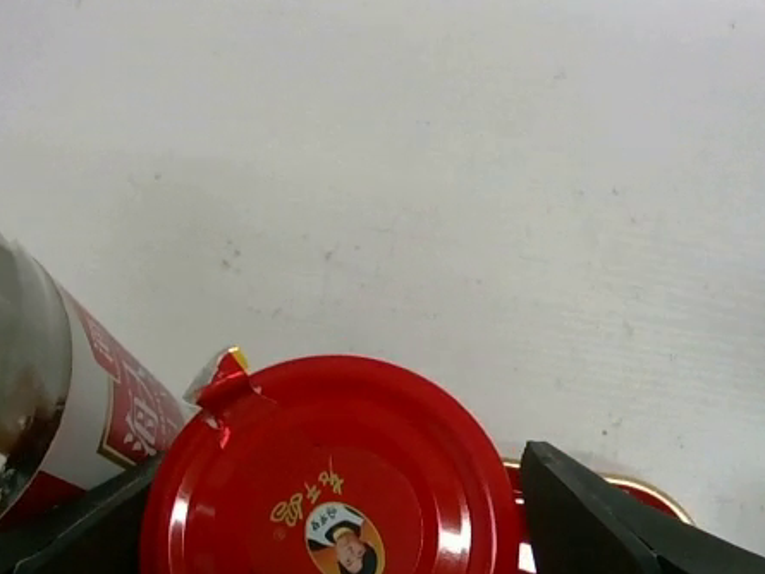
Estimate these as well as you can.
How far should you strafe to line up with the red-capped jar @ [330, 531]? 0.1 inches left, roughly.
